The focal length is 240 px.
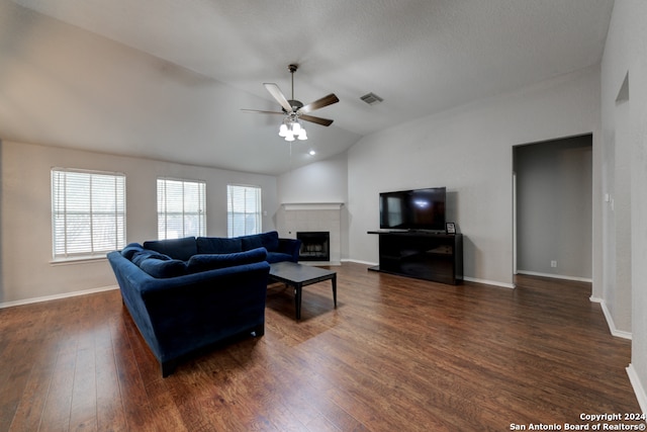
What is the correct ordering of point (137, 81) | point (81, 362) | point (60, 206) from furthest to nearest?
point (60, 206), point (137, 81), point (81, 362)

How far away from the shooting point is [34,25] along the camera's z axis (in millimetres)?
2371

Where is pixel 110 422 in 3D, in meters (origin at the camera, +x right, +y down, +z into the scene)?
(-1.31, 1.27, 1.50)

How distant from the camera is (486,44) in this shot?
9.08 ft

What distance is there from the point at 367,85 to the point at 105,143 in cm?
437

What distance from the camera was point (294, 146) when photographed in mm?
5770

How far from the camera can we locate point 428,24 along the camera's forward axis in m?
2.51

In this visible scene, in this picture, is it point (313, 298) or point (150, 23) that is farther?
point (313, 298)

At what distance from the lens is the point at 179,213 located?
5.35m

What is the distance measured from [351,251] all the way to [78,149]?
5726 mm

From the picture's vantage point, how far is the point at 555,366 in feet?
6.42

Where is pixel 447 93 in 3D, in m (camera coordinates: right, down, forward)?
(2.00, -1.97, 3.94)

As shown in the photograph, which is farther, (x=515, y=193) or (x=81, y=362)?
(x=515, y=193)

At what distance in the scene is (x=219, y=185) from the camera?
19.8 ft

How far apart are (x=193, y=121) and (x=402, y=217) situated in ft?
14.0

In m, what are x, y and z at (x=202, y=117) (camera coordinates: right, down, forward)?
(-2.03, -1.65, 4.11)

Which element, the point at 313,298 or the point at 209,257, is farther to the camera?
the point at 313,298

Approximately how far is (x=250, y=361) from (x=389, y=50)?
11.8 ft

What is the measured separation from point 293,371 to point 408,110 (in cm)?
455

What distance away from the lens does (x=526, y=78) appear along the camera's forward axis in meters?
3.51

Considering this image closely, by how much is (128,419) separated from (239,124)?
13.9 ft

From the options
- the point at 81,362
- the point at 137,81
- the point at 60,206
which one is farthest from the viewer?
the point at 60,206

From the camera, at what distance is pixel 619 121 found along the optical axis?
7.44 ft
